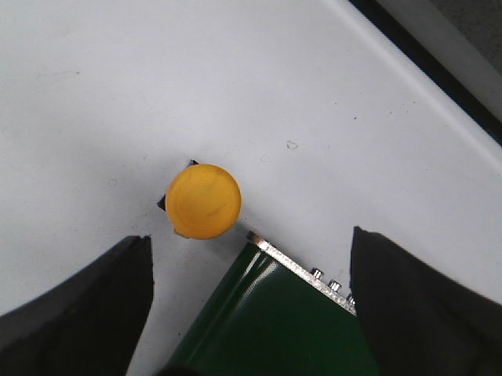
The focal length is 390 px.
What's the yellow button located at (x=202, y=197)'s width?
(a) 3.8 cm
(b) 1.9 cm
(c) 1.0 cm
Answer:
(a) 3.8 cm
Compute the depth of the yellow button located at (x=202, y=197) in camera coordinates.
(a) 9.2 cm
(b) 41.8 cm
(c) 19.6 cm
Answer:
(c) 19.6 cm
